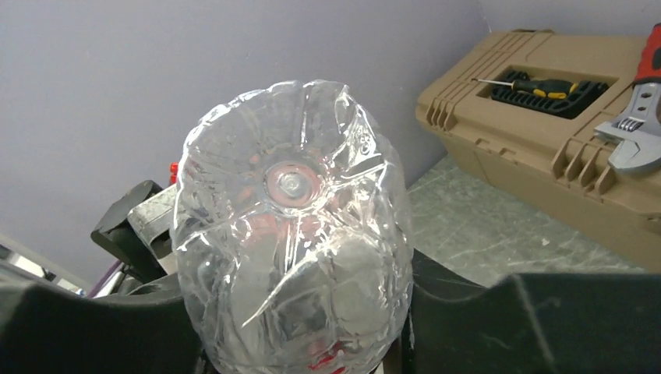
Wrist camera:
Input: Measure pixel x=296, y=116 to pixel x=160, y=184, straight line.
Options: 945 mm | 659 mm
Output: 659 mm
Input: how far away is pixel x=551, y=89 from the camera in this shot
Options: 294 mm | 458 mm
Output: 458 mm
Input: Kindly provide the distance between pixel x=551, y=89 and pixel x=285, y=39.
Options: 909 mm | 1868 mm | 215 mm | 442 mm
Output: 442 mm
